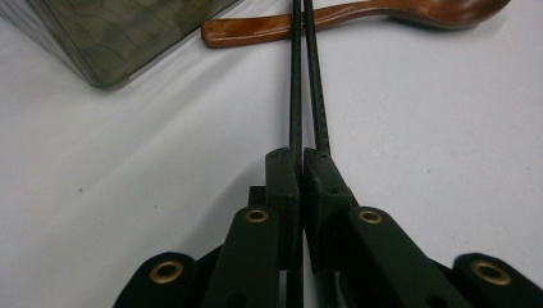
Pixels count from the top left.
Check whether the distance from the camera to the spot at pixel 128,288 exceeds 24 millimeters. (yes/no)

yes

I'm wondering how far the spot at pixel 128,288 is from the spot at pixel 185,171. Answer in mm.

73 millimeters

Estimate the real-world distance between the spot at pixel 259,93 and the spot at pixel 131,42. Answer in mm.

62 millimeters

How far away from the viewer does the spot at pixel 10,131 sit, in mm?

124 millimeters

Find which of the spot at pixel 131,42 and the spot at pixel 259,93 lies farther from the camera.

the spot at pixel 259,93

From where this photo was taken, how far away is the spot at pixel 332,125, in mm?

137 millimeters

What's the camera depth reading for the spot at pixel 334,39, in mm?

163 millimeters

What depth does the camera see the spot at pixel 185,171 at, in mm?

122 millimeters

